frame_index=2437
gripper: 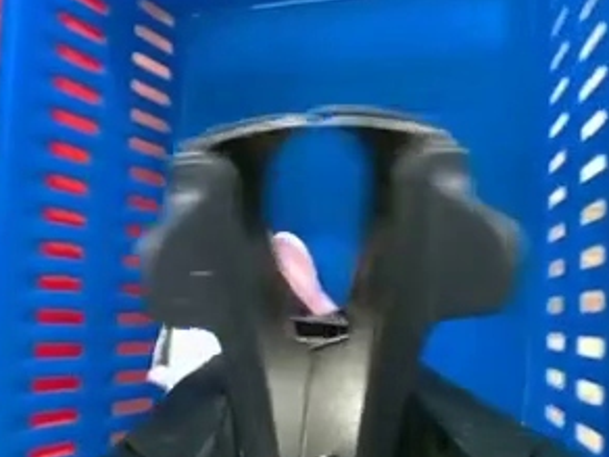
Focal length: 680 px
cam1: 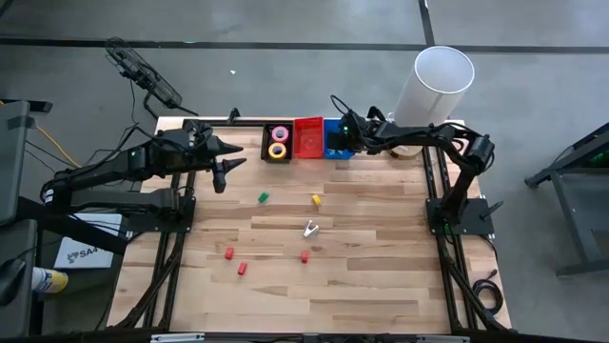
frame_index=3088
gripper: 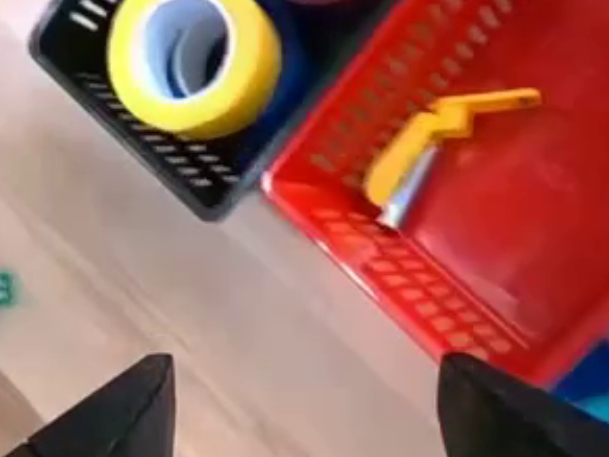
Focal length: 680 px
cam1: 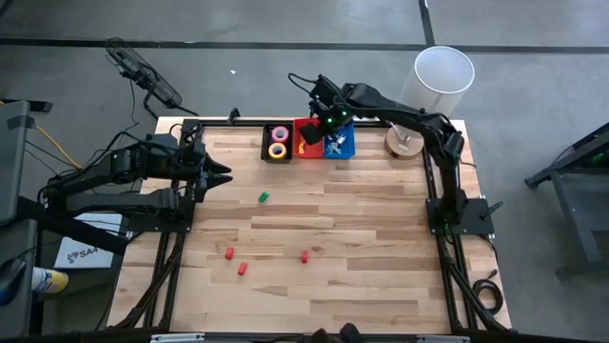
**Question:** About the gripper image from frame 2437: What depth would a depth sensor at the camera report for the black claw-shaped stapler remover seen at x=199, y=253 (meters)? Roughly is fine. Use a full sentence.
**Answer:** Relative to the camera, the black claw-shaped stapler remover seen at x=199, y=253 sits at a depth of 0.08 meters.

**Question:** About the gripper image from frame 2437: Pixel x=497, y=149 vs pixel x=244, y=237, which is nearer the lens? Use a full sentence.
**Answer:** Pixel x=497, y=149 and pixel x=244, y=237 differ in depth, and the closer of them is pixel x=244, y=237.

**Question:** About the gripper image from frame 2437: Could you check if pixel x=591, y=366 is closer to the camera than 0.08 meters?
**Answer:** Nope.

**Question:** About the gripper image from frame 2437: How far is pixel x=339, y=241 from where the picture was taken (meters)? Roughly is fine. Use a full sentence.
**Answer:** The camera depth at pixel x=339, y=241 is 0.16 meters.

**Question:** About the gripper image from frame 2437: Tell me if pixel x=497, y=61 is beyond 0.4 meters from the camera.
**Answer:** Nope.

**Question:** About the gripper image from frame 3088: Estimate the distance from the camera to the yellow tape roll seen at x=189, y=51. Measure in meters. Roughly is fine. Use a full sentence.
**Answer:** Measured from the camera, the yellow tape roll seen at x=189, y=51 is 0.27 meters away.

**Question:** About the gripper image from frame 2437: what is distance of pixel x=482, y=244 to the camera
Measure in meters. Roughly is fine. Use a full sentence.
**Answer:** Along the camera's viewing axis, pixel x=482, y=244 is 0.08 meters out.

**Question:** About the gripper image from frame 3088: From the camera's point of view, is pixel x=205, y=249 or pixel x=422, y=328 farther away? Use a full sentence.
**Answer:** Comparing pixel x=422, y=328 with pixel x=205, y=249, the object at greater depth is pixel x=205, y=249.

